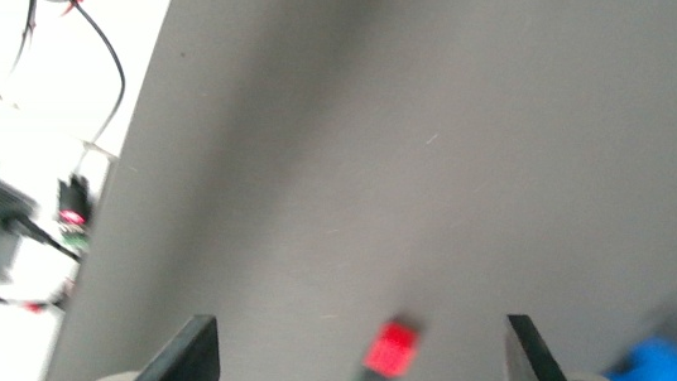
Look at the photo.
Looking at this photo, what's the depth of the red cube at x=393, y=351? (in m) Roughly is fine. Reply in plain English. 0.55 metres.
the red cube at x=393, y=351 how wide
(in m) Roughly is fine. Reply in plain English. Just about 0.05 metres.
